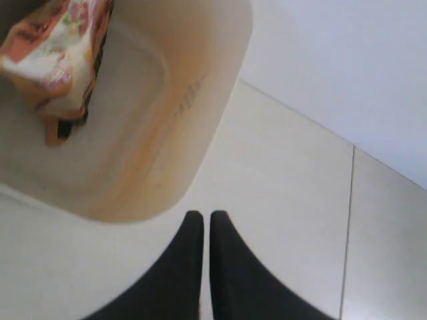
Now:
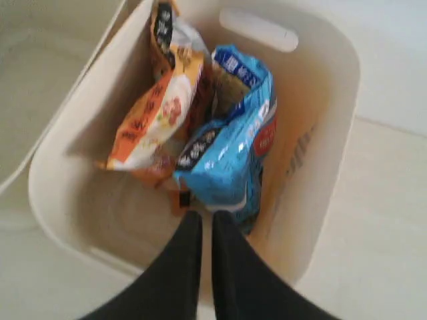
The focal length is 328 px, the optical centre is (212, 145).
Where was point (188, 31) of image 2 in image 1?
out of view
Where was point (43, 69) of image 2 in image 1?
out of view
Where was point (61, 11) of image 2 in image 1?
out of view
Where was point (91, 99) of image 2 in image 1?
out of view
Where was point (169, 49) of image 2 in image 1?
out of view
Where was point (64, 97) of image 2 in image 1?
out of view
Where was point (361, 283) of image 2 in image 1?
hidden
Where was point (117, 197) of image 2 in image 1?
out of view
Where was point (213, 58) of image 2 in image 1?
out of view
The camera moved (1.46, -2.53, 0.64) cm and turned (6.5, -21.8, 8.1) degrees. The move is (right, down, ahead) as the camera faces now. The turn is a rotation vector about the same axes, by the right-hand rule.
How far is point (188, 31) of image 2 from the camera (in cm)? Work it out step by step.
In image 1: out of view, so can't triangulate
Depth ≈ 26.9 cm
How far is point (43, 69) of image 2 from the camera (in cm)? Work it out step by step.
In image 1: out of view, so can't triangulate
Depth ≈ 37.5 cm
